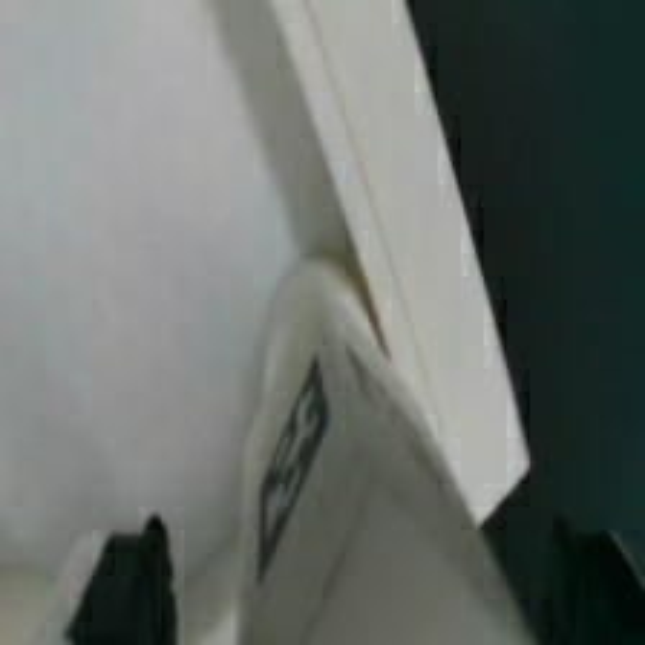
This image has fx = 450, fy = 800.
additional distance the surface at (84, 309) beyond the surface at (249, 528) - 4.7 centimeters.
additional distance the surface at (511, 30) beyond the surface at (249, 574) - 6.1 centimeters.
additional distance the surface at (551, 309) beyond the surface at (113, 113) - 2.8 centimeters.
depth reading for the surface at (300, 375) - 10.0 centimeters.
